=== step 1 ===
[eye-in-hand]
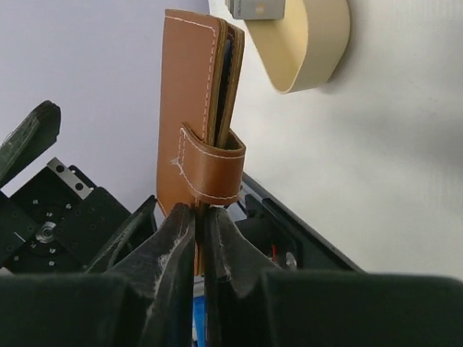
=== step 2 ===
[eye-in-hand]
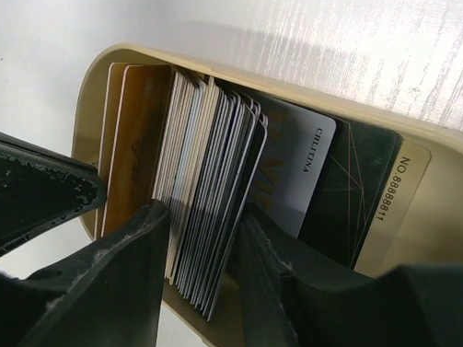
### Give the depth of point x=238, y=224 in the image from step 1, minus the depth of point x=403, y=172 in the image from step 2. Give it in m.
0.425

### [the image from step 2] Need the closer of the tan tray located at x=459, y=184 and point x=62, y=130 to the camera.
tan tray located at x=459, y=184

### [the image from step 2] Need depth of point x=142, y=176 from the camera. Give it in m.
0.158

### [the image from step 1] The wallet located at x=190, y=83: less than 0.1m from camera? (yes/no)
no

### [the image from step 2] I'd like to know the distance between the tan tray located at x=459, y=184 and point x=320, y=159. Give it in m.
0.044

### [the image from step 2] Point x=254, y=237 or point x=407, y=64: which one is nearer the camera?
point x=254, y=237

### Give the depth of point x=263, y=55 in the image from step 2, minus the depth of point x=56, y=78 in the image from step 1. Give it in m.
-0.525

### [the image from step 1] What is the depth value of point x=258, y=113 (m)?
0.539

